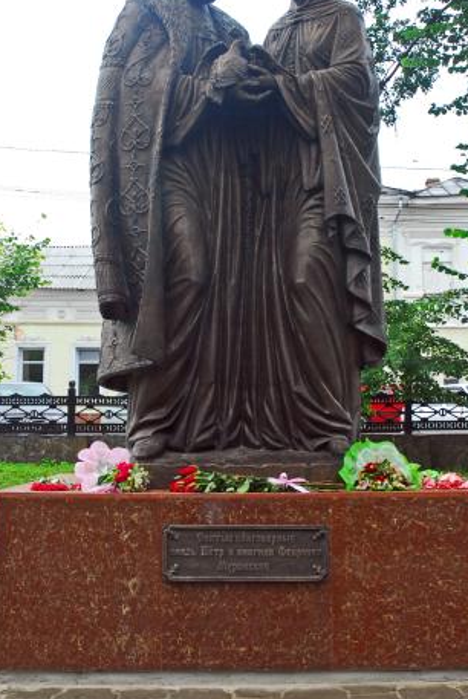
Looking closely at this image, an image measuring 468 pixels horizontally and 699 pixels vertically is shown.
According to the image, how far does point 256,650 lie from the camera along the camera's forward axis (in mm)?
3687

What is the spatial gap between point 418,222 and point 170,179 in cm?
2452

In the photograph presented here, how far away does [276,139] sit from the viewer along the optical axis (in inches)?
175

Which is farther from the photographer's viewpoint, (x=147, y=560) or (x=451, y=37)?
(x=451, y=37)

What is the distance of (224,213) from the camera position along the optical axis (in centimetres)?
437

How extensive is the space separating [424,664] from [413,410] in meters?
10.9

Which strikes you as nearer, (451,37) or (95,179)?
(95,179)

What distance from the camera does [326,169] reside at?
13.8ft

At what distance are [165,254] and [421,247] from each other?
2472 cm

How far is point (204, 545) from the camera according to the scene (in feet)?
12.1

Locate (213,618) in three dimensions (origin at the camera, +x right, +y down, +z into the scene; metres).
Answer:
(-0.08, 1.04, 3.69)

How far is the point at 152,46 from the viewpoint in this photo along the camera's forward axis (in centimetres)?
442

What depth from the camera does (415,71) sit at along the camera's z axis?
15.0 m

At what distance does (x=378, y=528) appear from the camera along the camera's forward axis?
3727mm

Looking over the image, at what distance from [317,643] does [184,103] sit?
7.96 ft

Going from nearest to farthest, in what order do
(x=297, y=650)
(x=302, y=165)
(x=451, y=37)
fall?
1. (x=297, y=650)
2. (x=302, y=165)
3. (x=451, y=37)

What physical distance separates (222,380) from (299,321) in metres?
0.44

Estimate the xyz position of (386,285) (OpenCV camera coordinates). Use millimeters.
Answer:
(2298, -971, 14098)

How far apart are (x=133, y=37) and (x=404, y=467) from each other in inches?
92.7

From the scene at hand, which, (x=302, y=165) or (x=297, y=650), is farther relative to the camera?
(x=302, y=165)

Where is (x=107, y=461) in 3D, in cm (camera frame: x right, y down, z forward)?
(-54, 48, 405)

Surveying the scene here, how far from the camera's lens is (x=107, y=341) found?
4.40m

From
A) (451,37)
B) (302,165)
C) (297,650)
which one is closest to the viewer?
(297,650)
